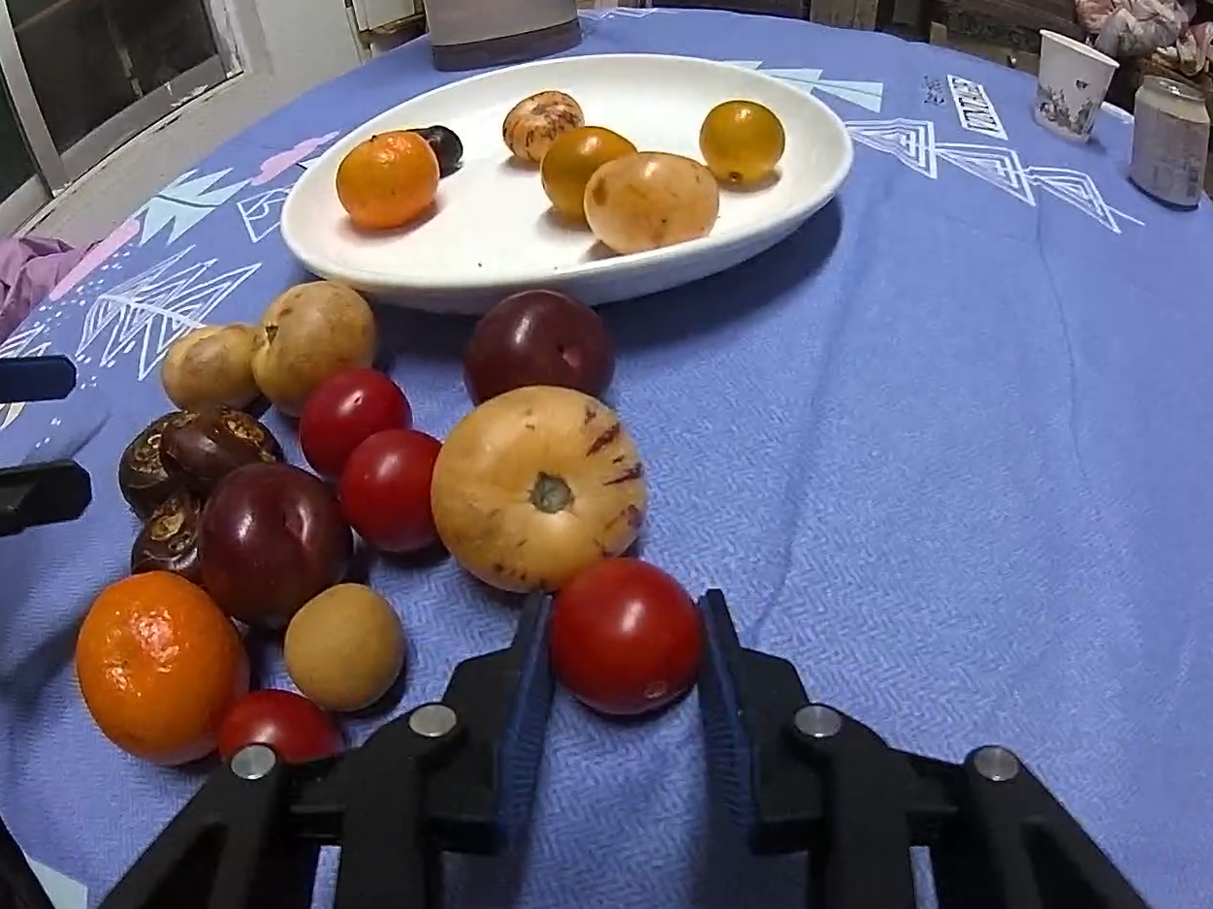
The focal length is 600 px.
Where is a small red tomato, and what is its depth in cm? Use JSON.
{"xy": [627, 637], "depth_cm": 10.2}
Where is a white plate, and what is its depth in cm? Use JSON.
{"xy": [787, 213], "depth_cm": 17.0}
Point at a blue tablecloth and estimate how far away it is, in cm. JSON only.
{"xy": [972, 455], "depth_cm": 15.0}
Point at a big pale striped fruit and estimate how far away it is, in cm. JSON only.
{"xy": [540, 489], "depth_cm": 12.1}
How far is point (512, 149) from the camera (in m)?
0.260
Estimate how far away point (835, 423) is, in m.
0.162
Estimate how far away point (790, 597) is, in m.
0.130
